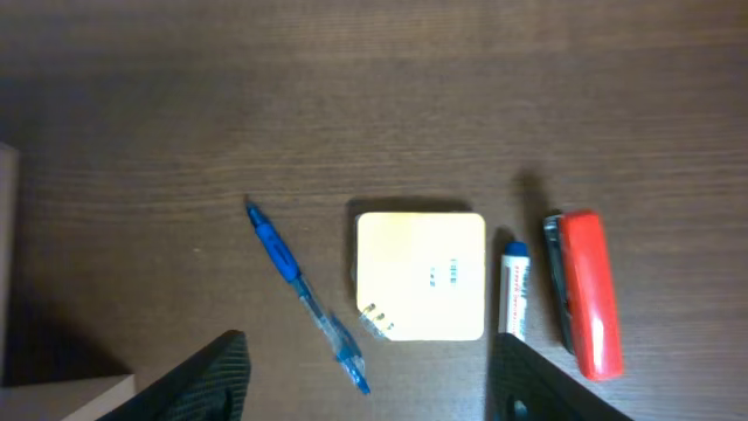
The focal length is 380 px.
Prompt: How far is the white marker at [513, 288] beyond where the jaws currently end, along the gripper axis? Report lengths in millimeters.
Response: 125 millimeters

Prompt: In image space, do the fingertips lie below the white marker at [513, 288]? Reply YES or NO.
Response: YES

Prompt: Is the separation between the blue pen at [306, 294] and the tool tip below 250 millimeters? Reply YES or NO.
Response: YES

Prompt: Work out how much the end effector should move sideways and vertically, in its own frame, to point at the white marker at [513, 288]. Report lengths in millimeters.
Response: right by 89 millimeters / down by 73 millimeters

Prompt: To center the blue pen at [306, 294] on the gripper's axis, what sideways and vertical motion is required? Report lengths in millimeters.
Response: left by 43 millimeters / down by 83 millimeters

